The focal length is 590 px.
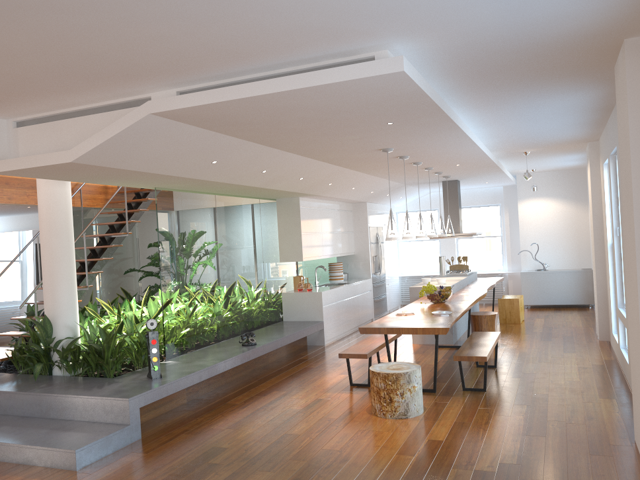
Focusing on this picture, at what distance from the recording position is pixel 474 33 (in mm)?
3356

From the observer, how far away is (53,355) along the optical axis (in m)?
5.96

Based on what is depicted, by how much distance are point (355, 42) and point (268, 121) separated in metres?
1.32

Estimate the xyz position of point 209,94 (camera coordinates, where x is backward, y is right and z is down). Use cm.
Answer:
(-388, -73, -96)

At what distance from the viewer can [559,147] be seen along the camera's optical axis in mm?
8374

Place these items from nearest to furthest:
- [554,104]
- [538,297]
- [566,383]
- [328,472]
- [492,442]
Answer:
[328,472] → [492,442] → [554,104] → [566,383] → [538,297]

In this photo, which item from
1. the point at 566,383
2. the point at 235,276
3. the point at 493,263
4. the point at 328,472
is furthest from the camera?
the point at 493,263

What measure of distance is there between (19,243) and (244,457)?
7.82 metres

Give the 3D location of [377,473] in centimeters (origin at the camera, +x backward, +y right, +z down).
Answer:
(-392, 39, 156)

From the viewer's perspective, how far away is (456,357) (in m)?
5.69

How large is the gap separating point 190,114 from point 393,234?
9.32 feet

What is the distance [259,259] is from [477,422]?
443 centimetres

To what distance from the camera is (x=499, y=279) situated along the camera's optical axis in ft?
34.6

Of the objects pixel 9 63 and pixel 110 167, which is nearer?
pixel 9 63

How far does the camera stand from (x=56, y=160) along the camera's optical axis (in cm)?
439

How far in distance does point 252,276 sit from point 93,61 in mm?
5089

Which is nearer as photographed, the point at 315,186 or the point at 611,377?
the point at 611,377

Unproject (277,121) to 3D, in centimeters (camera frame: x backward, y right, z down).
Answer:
(-459, -33, -92)

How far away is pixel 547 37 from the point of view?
350cm

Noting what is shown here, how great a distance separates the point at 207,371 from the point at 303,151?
2.46 metres

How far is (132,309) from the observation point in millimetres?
6861

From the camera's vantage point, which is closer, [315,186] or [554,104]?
[554,104]

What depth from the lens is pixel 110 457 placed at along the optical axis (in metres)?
4.50
